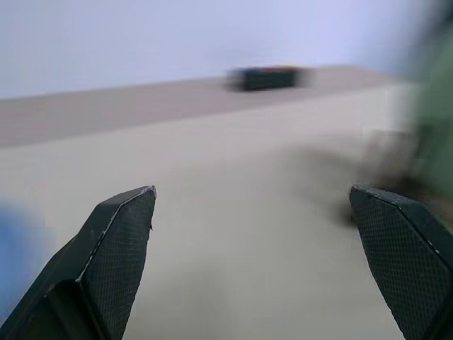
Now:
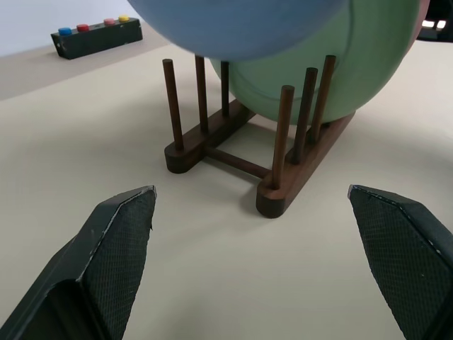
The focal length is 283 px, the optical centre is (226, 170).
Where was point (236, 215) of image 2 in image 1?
hidden
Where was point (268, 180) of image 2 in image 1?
hidden
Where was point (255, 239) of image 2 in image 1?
hidden
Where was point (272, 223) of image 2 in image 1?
hidden
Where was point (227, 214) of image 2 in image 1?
hidden
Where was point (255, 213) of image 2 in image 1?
hidden
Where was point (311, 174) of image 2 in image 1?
out of view
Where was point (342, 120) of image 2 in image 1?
out of view
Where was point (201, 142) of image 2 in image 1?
hidden
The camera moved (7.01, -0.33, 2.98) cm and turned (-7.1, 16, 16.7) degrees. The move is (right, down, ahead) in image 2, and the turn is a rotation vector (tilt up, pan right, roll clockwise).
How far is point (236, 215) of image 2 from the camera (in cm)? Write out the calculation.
Match in image 1: hidden, so can't triangulate
Depth ≈ 21.3 cm
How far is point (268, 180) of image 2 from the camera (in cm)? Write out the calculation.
Match in image 1: hidden, so can't triangulate
Depth ≈ 21.1 cm
